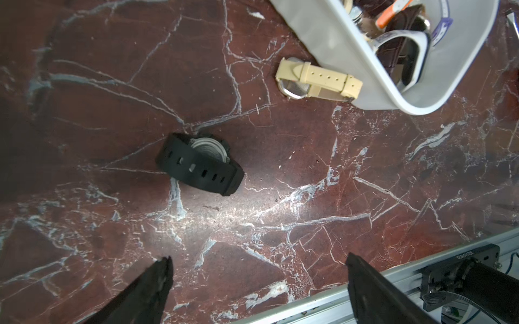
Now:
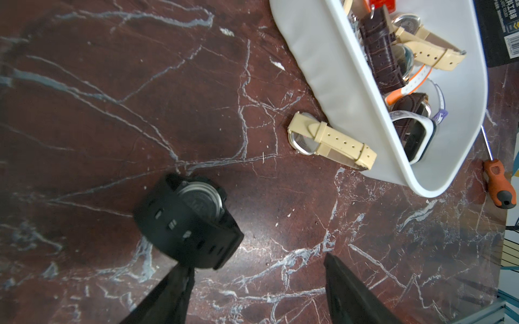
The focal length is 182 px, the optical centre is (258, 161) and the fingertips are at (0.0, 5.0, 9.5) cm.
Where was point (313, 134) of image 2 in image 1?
[298, 76]
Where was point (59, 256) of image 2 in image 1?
[118, 206]
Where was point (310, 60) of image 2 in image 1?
[285, 2]
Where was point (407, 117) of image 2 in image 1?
[396, 37]
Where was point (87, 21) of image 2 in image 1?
[86, 19]
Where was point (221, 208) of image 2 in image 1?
[227, 156]
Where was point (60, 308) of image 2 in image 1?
[129, 240]
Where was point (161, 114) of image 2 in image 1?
[162, 87]
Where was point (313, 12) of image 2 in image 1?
out of view
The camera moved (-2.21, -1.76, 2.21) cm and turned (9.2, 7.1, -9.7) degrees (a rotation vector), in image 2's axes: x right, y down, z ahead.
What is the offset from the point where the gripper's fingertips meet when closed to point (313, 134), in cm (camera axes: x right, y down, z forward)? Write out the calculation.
Match in image 1: (298, 76)
Lens distortion: small
Without the rotation = (298, 76) rotated by (-9.2, -7.1, 9.7) degrees = (284, 116)
Shift in x = 284 − 313 = -29 px
Pixels from centre = 284 − 258 = 26 px
Depth = (focal length × move right − pixels from centre × move ahead) / shift = (182 × (-2.21) − 26 × 2.21) / (-29) = (-402.22 − 57.46) / (-29) = -459.68 / (-29) = 15.9 cm
Right of the camera ≈ 4.8 cm
Down from the camera ≈ -2.2 cm
Offset = (right, down, depth) − fingertips = (4.8, -2.2, 15.9) − (0.0, 5.0, 9.5) = (4.8, -7.2, 6.4) cm
Between the fingers? no
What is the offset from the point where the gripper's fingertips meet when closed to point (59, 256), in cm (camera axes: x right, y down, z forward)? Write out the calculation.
Match in image 1: (118, 206)
Lens distortion: small
Without the rotation = (118, 206) rotated by (-9.2, -7.1, 9.7) degrees = (60, 215)
Shift in y = 215 − 256 = -41 px
Pixels from centre = 215 − 161 = 54 px
Depth = (focal length × move down − pixels from centre × move ahead) / shift = (182 × (-1.76) − 54 × 2.21) / (-41) = (-320.32 − 119.34) / (-41) = -439.66 / (-41) = 10.7 cm
Right of the camera ≈ -11.8 cm
Down from the camera ≈ 5.3 cm
Offset = (right, down, depth) − fingertips = (-11.8, 5.3, 10.7) − (0.0, 5.0, 9.5) = (-11.8, 0.3, 1.2) cm
Between the fingers? no
